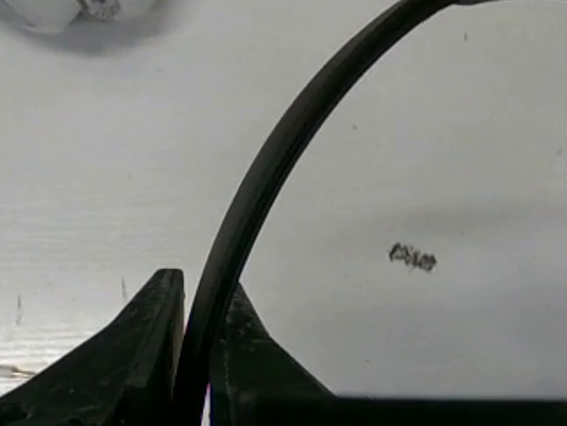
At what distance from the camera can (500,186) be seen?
0.44 m

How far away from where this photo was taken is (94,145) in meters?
0.43

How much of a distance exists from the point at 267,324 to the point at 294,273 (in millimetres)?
34

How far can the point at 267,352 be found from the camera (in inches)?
3.91

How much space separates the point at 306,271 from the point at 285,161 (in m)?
0.31

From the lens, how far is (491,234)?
431mm

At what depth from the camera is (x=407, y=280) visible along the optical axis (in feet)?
1.39

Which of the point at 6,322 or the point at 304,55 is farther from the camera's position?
the point at 304,55

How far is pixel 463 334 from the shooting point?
41.8cm

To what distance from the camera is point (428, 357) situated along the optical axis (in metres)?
0.41

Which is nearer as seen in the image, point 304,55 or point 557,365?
point 557,365

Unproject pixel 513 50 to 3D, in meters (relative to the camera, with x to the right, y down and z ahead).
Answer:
(0.146, -0.104, 0.456)

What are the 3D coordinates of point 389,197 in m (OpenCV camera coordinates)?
(0.064, -0.010, 0.432)

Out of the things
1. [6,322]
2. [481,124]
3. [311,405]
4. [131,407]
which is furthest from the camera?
[481,124]

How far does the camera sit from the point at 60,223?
0.42m

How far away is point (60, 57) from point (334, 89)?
1.209 ft

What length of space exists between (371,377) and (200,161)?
0.17 meters

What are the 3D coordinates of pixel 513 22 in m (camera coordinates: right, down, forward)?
(0.147, -0.123, 0.460)

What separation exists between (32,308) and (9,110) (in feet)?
0.42

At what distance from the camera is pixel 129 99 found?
435 mm

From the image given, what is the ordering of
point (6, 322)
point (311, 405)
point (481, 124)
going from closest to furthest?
point (311, 405), point (6, 322), point (481, 124)

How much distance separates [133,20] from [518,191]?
0.27 m
